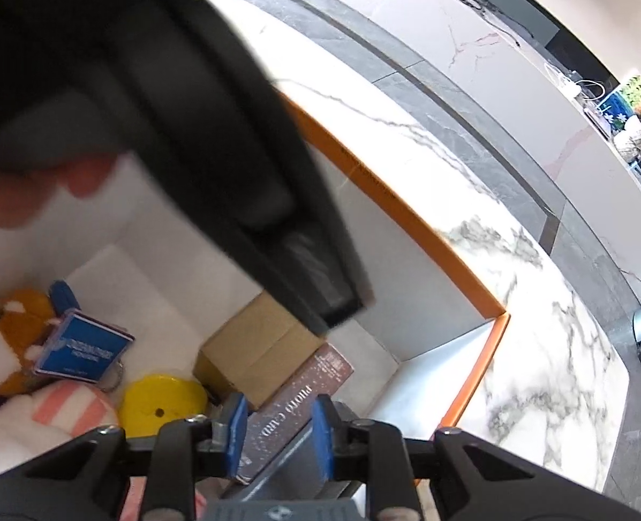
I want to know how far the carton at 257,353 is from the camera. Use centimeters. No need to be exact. 19 centimeters
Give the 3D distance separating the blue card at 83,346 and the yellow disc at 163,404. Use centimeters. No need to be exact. 5 centimeters
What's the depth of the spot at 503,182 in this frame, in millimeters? 1240 millimeters
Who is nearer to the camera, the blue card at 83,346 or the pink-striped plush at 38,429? the pink-striped plush
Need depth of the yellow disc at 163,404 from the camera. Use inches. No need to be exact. 8 inches
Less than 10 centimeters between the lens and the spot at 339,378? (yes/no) no
